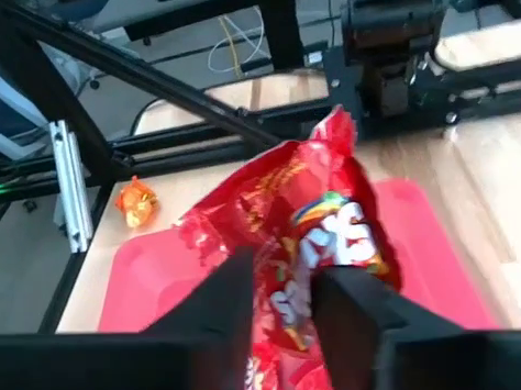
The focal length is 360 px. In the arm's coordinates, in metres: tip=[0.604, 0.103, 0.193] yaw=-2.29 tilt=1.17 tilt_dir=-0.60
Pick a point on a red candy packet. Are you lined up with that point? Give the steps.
Red candy packet: pixel (316, 236)
Where the gripper would land if lowered vertically: (285, 258)
Offset right in the image ≈ 0.010 m
Offset up in the image ≈ -0.004 m
Image right, in the arm's axes = (cos(yaw), sin(yaw)) = (cos(-2.29), sin(-2.29)) = (-0.659, -0.752)
Image up, in the arm's axes = (-sin(yaw), cos(yaw)) = (0.752, -0.659)
Move = offset right × image right + offset up × image up = 0.010 × (-0.659, -0.752) + (-0.004) × (0.752, -0.659) = (-0.010, -0.005) m
Goal = tip + move = (0.604, 0.103) + (-0.010, -0.005) = (0.594, 0.098) m
Length of the move = √((-0.010)² + (-0.005)²) = 0.011 m
Lined up (within 0.02 m)? 0.011 < 0.02, so yes
